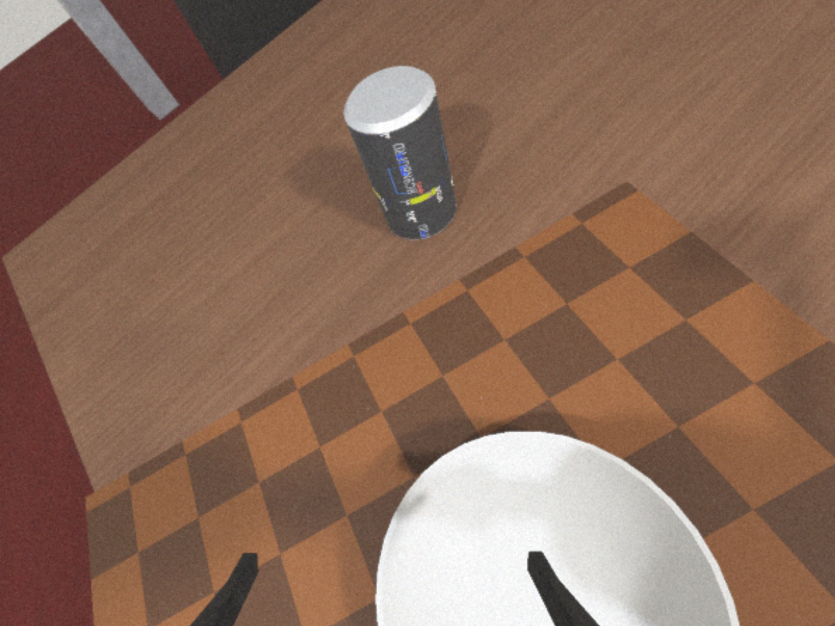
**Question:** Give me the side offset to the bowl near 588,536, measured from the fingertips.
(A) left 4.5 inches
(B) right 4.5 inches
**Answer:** B

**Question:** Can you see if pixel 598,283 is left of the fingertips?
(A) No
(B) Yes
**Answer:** A

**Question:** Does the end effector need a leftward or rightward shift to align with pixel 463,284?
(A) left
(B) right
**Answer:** B

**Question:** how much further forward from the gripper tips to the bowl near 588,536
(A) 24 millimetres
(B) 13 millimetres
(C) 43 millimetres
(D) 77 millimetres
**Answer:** D

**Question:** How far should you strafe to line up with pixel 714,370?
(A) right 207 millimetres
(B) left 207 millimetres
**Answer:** A

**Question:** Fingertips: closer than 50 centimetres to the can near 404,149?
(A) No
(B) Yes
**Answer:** B

